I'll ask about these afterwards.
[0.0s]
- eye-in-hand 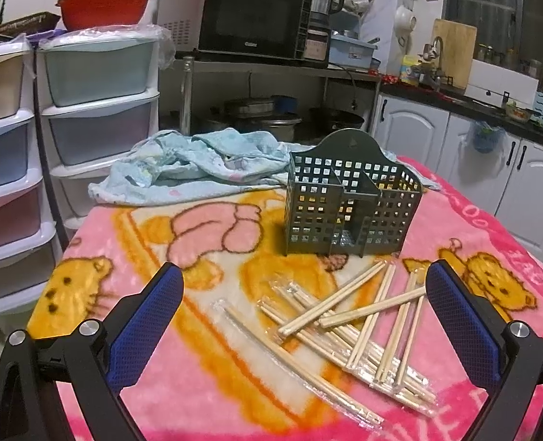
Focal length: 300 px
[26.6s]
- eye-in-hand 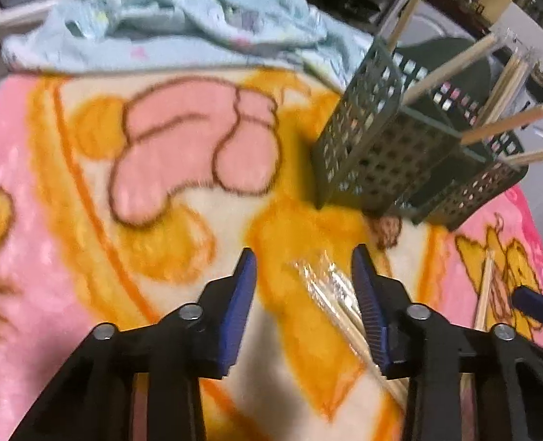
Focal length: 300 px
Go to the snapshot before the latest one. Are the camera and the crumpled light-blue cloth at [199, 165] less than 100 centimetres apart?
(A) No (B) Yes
B
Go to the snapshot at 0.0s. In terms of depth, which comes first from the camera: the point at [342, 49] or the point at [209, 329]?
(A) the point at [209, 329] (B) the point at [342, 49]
A
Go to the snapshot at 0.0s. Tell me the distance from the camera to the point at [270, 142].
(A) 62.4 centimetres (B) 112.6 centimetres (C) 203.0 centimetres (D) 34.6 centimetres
A
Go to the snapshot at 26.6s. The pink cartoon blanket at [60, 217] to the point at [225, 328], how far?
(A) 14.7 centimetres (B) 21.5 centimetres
A
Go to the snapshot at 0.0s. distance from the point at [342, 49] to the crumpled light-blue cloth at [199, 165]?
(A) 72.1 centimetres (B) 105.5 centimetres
B
